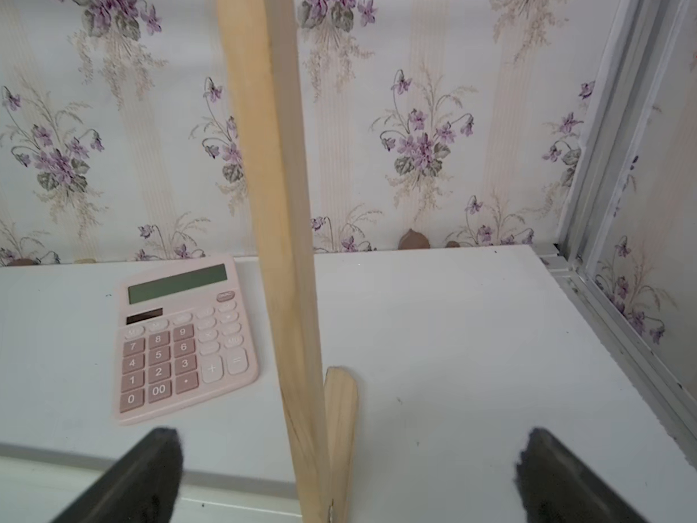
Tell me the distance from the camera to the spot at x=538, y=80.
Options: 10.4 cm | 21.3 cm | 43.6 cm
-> 43.6 cm
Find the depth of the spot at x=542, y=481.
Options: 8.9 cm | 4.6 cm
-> 8.9 cm
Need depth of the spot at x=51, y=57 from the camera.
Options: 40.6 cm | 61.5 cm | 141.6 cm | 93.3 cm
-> 40.6 cm
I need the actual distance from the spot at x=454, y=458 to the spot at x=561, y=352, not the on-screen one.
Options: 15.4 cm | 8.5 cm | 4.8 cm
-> 15.4 cm
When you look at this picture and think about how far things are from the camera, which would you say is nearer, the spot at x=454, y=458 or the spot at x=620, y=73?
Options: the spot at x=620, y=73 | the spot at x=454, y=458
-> the spot at x=454, y=458
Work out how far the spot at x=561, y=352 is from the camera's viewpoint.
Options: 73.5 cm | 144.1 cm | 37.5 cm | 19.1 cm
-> 37.5 cm
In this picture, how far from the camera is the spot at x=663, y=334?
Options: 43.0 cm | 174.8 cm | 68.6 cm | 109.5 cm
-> 43.0 cm
